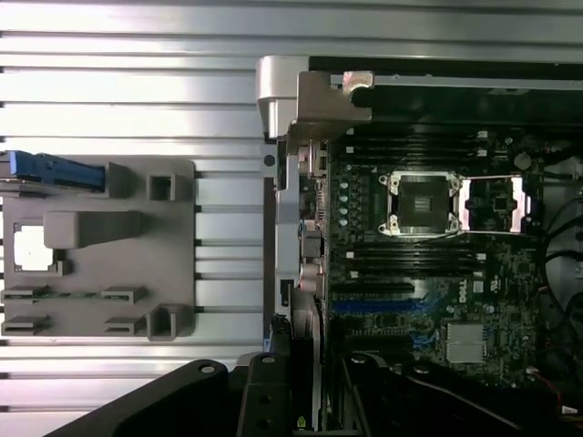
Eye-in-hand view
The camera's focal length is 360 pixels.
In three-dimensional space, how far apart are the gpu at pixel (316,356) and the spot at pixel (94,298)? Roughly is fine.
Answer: around 348 mm
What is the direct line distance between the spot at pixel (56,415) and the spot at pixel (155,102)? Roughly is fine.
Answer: around 385 mm
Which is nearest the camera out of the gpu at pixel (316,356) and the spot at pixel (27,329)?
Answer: the gpu at pixel (316,356)
